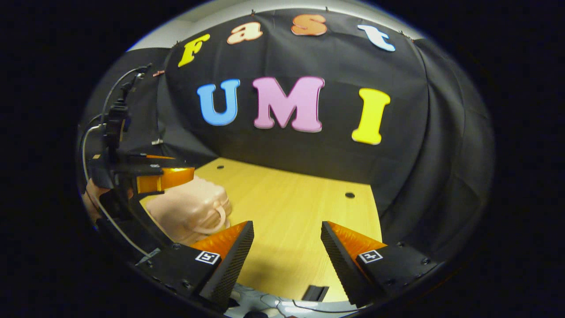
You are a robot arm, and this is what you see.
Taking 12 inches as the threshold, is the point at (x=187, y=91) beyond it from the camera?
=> yes
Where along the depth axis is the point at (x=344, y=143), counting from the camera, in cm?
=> approximately 65.1 centimeters
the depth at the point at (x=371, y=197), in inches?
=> approximately 25.4 inches
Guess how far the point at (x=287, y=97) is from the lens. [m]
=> approximately 0.604 meters
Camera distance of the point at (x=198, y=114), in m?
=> approximately 0.768 meters
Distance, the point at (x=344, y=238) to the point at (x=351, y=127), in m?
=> approximately 0.628 meters
